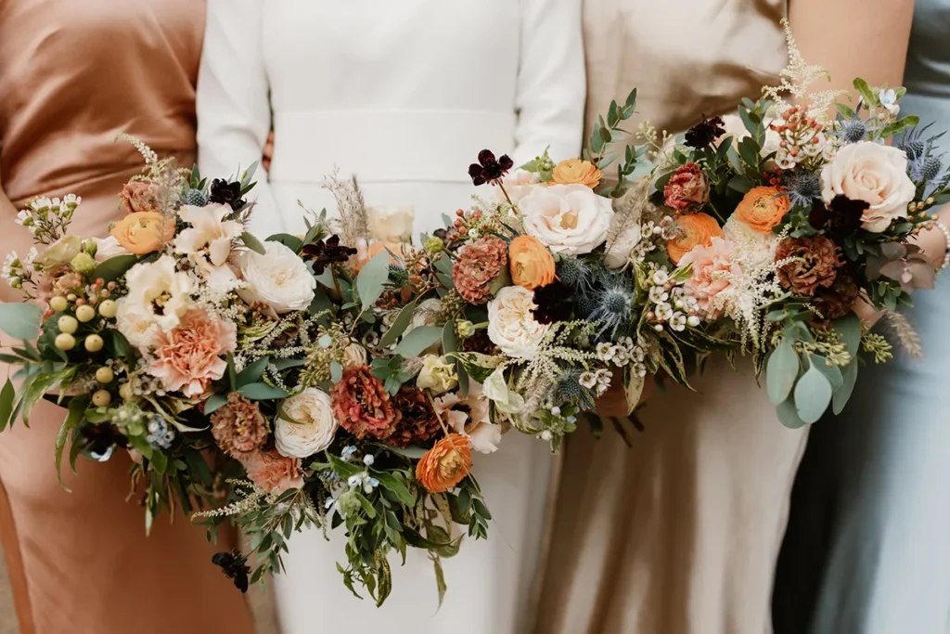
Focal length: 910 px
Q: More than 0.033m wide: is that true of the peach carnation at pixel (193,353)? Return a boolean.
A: true
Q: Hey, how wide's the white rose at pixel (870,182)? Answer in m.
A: approx. 0.071m
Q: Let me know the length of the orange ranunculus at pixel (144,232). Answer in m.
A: approx. 0.054m
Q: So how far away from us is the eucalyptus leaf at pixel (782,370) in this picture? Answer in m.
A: approx. 0.764m
